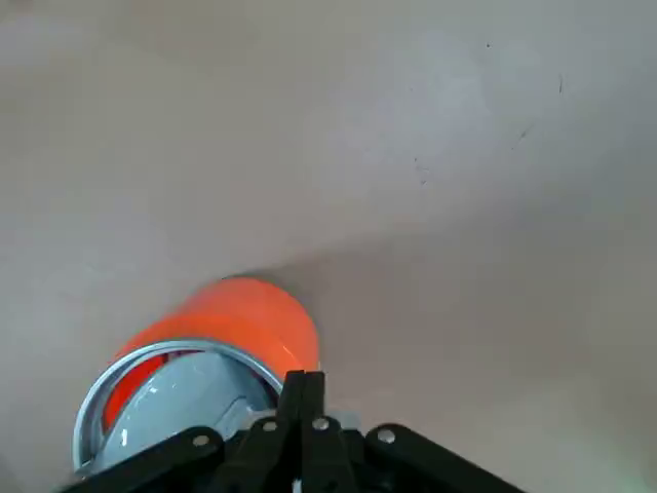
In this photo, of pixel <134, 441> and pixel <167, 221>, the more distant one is pixel <167, 221>.
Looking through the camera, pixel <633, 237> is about 48.3 cm away.
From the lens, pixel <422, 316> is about 48.9 cm away.
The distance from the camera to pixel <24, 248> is 47.3 cm.
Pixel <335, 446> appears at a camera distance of 9.8 cm.
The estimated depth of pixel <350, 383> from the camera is 49.6 cm.
